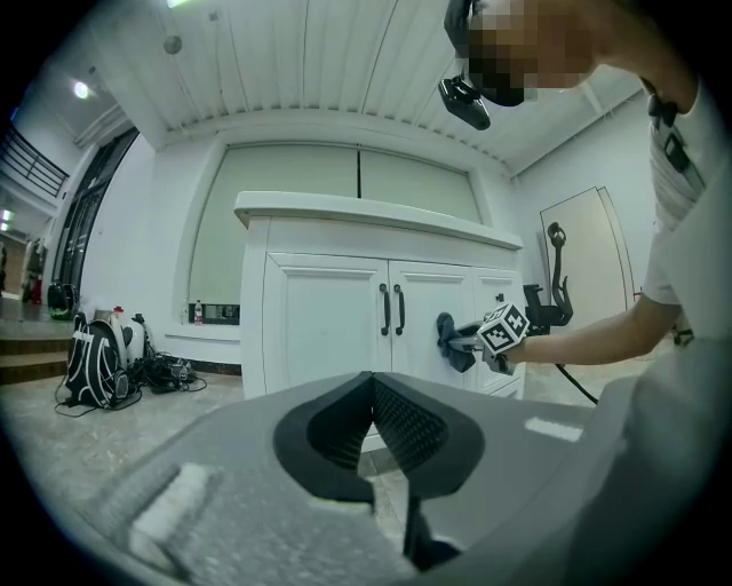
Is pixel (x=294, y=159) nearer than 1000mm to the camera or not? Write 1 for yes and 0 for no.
0
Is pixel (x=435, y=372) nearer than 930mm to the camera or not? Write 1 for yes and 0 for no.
1
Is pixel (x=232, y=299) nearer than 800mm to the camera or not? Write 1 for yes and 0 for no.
0
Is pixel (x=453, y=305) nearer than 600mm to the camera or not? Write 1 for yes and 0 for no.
1
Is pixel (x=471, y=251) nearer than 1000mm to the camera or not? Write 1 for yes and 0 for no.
1
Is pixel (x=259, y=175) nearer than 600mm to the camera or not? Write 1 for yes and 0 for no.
0
